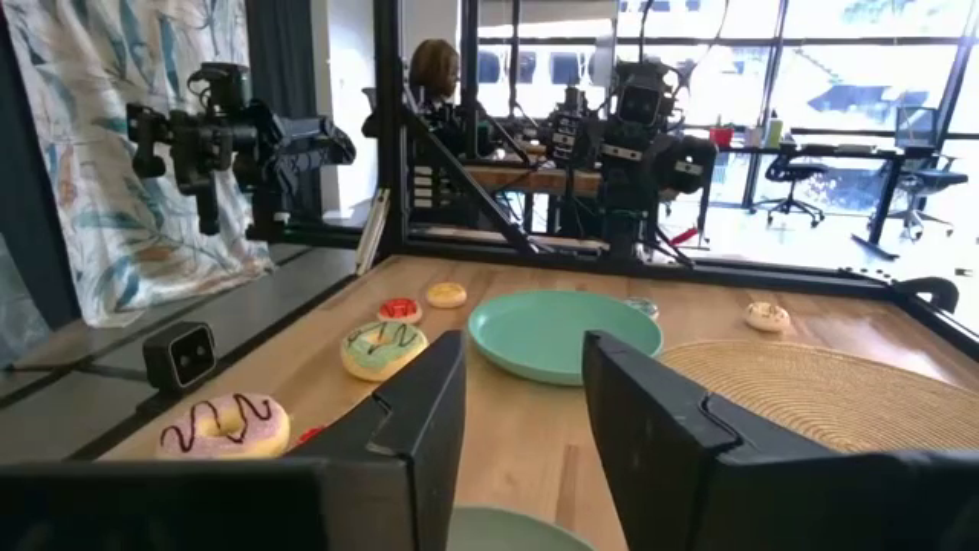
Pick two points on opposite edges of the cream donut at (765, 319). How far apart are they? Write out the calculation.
True size ≈ 5.3 cm
Opposite edges: (744, 317), (790, 317)
Size in the image = 790 − 744 = 46 px
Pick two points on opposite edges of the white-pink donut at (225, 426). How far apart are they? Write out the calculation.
True size ≈ 8.5 cm
Opposite edges: (167, 425), (289, 425)
Size in the image = 289 − 167 = 122 px
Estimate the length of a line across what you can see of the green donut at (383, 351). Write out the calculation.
True size ≈ 7.8 cm
Opposite edges: (348, 371), (410, 324)
Size in the image = √((410 − 348)² + (371 − 324)²) = 78 px
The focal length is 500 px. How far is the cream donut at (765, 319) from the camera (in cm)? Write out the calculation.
Distance from the camera = focal length × true size ÷ size in the image = 500 × 5.3 ÷ 46 = 57.6 cm
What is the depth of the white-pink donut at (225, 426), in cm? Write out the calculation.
Distance from the camera = focal length × true size ÷ size in the image = 500 × 8.5 ÷ 122 = 34.8 cm
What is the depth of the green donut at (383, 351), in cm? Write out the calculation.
Distance from the camera = focal length × true size ÷ size in the image = 500 × 7.8 ÷ 78 = 50.0 cm
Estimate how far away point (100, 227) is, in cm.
232.0
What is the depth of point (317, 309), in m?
0.606
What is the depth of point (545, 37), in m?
3.609
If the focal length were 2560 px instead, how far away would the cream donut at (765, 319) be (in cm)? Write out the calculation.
Distance from the camera = focal length × true size ÷ size in the image = 2560 × 5.3 ÷ 46 = 295.0 cm
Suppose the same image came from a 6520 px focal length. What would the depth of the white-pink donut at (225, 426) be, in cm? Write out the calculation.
Distance from the camera = focal length × true size ÷ size in the image = 6520 × 8.5 ÷ 122 = 454.3 cm
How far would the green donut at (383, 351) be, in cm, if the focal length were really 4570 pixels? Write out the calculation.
Distance from the camera = focal length × true size ÷ size in the image = 4570 × 7.8 ÷ 78 = 457.0 cm
